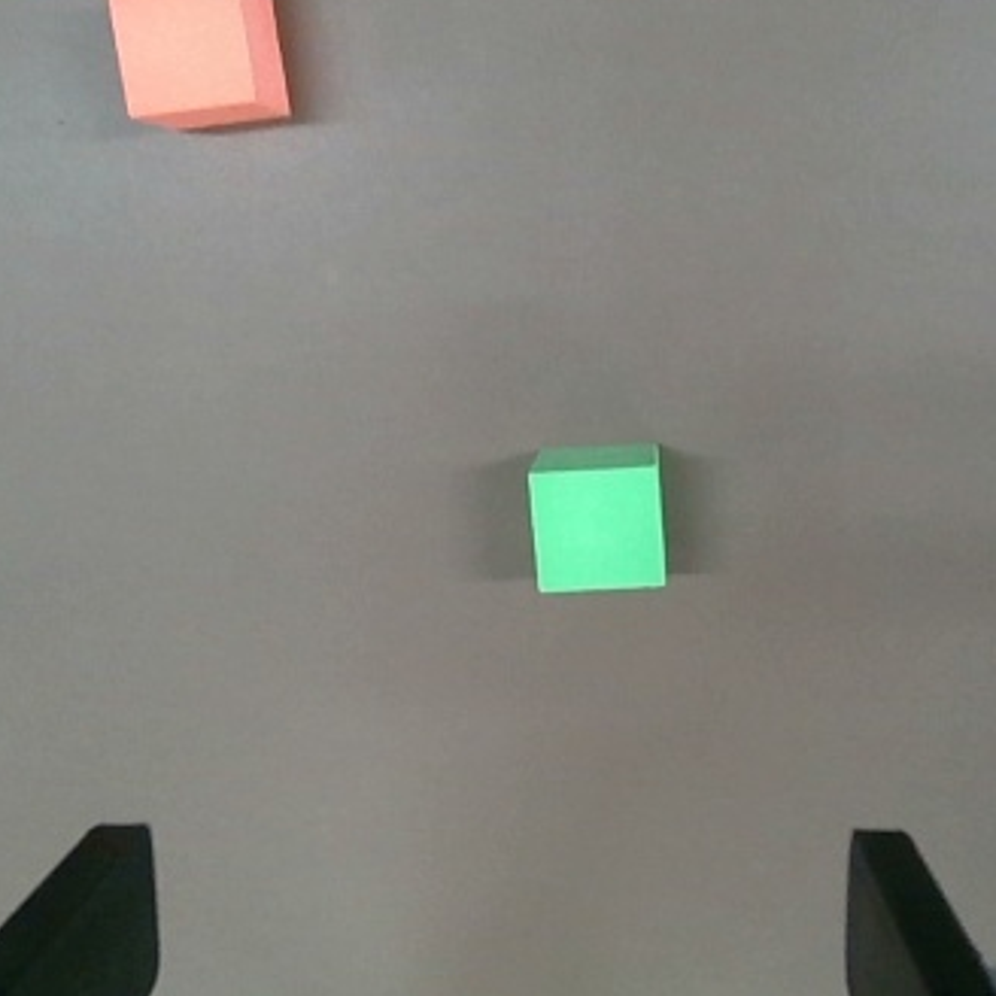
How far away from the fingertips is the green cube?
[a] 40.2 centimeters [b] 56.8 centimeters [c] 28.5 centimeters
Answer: [a] 40.2 centimeters
